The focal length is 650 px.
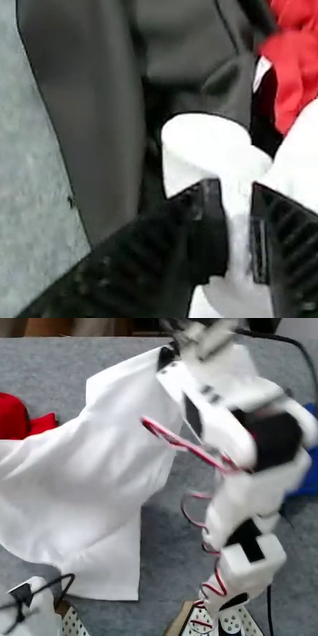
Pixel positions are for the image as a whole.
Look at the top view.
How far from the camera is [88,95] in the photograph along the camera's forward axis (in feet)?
1.214

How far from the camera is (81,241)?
1.207 feet

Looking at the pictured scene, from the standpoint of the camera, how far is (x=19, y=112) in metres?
0.399

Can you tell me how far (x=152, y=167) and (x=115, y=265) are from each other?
258 millimetres

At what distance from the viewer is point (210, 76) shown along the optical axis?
1.147 feet

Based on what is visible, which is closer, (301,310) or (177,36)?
(301,310)

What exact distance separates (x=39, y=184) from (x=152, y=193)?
65mm

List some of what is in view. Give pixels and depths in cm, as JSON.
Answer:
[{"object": "dark grey shirt", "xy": [97, 42], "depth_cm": 36.6}]

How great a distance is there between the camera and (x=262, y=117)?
0.346 meters

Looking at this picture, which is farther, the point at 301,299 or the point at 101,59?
the point at 101,59

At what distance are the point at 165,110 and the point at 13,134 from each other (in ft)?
0.296

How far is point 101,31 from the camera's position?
364 millimetres

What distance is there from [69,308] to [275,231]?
40mm

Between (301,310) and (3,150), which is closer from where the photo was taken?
(301,310)

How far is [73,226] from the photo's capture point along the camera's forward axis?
370mm

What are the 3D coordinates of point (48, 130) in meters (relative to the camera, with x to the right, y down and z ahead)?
(-0.063, -0.017, 0.394)

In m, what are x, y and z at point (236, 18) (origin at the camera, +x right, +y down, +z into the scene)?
(0.043, -0.078, 0.358)

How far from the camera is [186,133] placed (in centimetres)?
17.7
